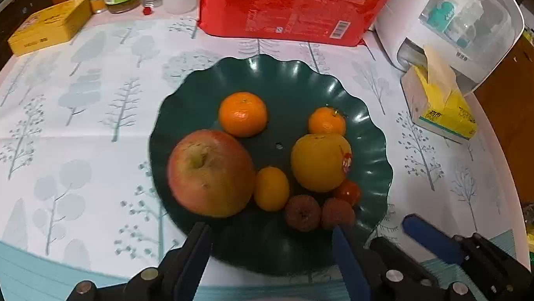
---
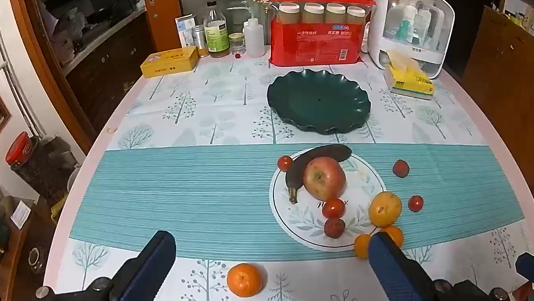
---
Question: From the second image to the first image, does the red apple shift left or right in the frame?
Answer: Left.

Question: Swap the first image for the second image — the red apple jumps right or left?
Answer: Right.

